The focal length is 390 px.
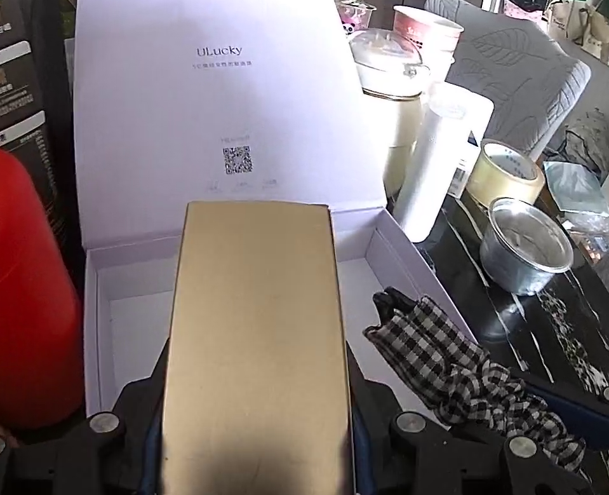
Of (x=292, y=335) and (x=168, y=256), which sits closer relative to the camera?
(x=292, y=335)

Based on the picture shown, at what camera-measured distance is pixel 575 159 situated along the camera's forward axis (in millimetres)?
1542

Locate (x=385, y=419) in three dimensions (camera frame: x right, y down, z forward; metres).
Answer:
(0.020, 0.040, 0.085)

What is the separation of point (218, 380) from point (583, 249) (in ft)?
5.554

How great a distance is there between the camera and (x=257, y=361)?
0.294 ft

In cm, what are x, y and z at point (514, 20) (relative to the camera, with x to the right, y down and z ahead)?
(42.6, -43.3, 58.7)

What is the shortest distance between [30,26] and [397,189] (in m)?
0.344

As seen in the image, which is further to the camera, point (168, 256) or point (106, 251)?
point (168, 256)

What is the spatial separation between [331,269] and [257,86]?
0.209m

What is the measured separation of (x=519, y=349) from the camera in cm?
29.3

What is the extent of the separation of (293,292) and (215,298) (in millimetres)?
20

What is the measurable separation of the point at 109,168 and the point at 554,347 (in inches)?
15.53

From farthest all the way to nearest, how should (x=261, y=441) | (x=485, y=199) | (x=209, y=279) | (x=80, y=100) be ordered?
1. (x=485, y=199)
2. (x=80, y=100)
3. (x=209, y=279)
4. (x=261, y=441)

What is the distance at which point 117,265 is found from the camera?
242mm

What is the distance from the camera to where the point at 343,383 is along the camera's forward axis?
90 mm

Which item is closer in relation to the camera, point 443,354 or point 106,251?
point 443,354

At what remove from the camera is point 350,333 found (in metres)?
0.279

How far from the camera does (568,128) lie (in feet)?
5.276

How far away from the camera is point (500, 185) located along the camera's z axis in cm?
40.7

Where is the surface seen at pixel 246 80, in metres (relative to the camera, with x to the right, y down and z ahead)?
(-0.040, -0.124, 0.267)

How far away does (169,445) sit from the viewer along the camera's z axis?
0.248ft

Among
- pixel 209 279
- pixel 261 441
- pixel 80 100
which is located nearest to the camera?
pixel 261 441

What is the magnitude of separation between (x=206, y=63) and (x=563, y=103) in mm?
504
